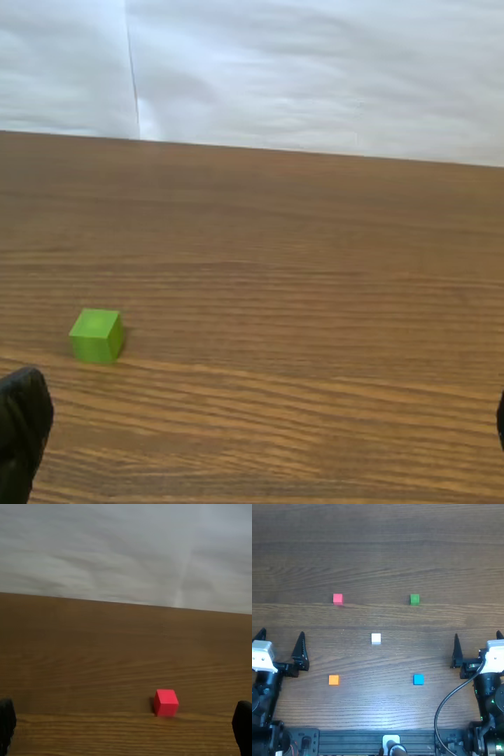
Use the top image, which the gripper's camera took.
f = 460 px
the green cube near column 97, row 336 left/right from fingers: 0.122 m to the left.
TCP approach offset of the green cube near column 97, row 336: 0.172 m.
